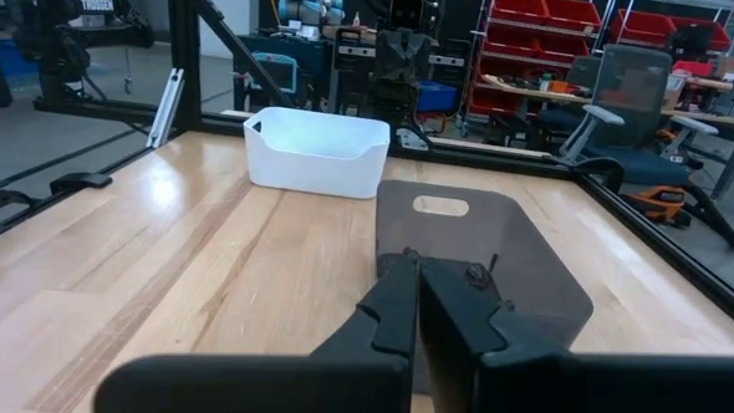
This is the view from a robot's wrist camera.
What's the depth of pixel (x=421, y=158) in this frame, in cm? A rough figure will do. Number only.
72
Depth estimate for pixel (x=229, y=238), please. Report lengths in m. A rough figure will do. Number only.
0.39
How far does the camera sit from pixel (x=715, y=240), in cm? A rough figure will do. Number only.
256
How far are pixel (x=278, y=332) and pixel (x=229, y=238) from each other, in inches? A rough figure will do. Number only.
5
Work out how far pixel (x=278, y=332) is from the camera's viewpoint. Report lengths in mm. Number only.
291
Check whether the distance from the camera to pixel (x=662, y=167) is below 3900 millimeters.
Yes.
